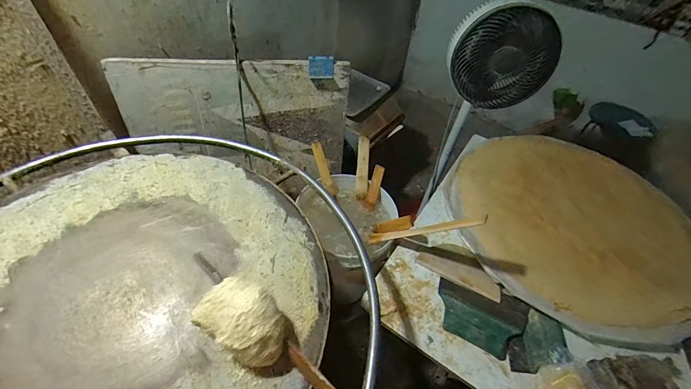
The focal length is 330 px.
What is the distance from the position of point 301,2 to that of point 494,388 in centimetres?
143.8

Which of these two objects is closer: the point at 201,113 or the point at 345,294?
the point at 201,113

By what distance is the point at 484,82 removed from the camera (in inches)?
40.22

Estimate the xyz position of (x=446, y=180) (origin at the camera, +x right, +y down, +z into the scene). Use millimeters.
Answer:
(295, -41, 978)

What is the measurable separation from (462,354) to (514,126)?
215.5 cm

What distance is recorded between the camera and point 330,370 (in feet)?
3.180

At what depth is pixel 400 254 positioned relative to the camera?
84.9 centimetres

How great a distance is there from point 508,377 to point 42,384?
779 mm

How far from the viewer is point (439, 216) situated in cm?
95.5

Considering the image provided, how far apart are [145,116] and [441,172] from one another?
1097 mm

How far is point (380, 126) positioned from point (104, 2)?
107.4 cm

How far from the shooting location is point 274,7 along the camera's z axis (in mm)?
1240

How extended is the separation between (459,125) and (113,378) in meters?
1.231

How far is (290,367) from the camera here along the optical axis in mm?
483

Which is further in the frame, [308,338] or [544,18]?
[544,18]

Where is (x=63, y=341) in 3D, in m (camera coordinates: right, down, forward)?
(-0.397, 0.207, 0.469)

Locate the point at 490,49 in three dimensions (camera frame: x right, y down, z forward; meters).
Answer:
(0.427, -0.427, 0.982)

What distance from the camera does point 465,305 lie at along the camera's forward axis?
2.537 feet

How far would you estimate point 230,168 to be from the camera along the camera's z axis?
0.721 meters

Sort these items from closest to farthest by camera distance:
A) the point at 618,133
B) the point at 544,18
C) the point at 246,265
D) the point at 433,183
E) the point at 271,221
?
the point at 246,265 < the point at 271,221 < the point at 544,18 < the point at 433,183 < the point at 618,133

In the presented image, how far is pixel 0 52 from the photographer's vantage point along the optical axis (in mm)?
665

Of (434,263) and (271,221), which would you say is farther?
(434,263)

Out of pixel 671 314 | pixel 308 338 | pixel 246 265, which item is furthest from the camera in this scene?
pixel 671 314
